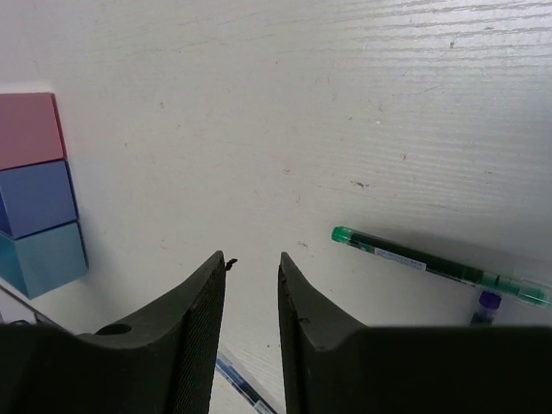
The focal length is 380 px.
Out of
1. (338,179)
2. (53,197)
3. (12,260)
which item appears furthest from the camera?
(12,260)

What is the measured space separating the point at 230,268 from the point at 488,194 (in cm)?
19.8

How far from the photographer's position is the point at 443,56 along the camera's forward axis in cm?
18.3

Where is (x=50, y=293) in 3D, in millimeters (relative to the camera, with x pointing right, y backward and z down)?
(-356, -583, 137)

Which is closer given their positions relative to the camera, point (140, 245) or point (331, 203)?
point (331, 203)

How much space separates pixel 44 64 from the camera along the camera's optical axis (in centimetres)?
40.1

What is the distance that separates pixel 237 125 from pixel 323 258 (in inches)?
4.34

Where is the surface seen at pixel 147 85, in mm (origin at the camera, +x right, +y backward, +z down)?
(-106, -312, -100)

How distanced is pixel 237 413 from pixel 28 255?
0.926 ft

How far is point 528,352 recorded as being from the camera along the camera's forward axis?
3.2 centimetres

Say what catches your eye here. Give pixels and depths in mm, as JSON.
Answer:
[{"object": "green-tipped pen", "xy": [442, 267], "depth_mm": 204}]

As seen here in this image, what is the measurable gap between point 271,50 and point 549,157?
0.159 m

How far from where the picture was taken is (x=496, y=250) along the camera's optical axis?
191 millimetres

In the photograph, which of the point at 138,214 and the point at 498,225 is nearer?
the point at 498,225

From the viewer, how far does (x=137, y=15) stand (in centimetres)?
29.7

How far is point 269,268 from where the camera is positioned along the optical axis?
0.943ft

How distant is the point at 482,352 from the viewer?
3.2 centimetres

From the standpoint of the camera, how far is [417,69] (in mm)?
191
